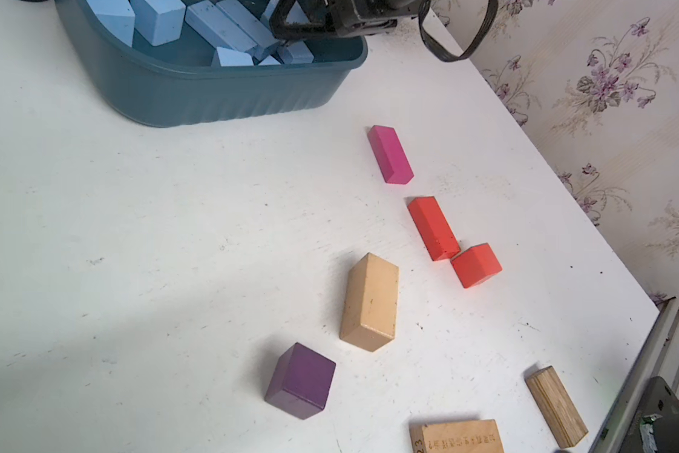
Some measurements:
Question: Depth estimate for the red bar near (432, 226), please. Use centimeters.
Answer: about 39 cm

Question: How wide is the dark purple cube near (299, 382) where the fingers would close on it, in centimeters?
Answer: about 4 cm

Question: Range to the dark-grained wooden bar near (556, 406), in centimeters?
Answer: about 36 cm

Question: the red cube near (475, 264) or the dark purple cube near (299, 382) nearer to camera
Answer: the dark purple cube

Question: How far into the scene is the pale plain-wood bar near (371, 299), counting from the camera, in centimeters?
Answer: about 29 cm

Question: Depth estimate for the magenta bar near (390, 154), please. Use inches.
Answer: about 16 in

